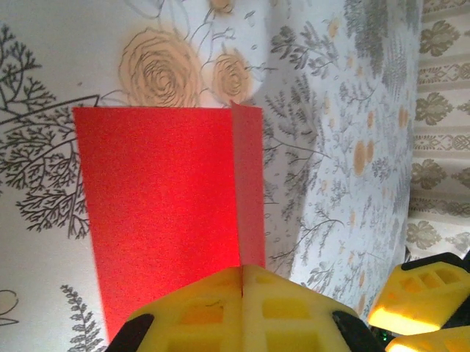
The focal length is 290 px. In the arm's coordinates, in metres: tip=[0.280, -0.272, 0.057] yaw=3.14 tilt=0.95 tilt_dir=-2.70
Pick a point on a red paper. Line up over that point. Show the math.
Red paper: pixel (170, 215)
Going straight down, the gripper lands at: (161, 253)
Error right in the image ≈ 0.005 m
Error up in the image ≈ 0.015 m
Image right, in the arm's axes = (cos(yaw), sin(yaw)) = (cos(3.14), sin(3.14)) = (-1.000, 0.002)
Image up, in the arm's axes = (-sin(yaw), cos(yaw)) = (-0.002, -1.000)
Move = error right * image right + error up * image up = 0.005 * (-1.000, 0.002) + 0.015 * (-0.002, -1.000) = (-0.005, -0.015) m
New position = tip + move = (0.280, -0.272) + (-0.005, -0.015) = (0.275, -0.287) m
Distance to move = sqrt((-0.005)^2 + (-0.015)^2) = 0.016 m
Lined up already (within 0.02 m)? 0.016 < 0.02, so yes
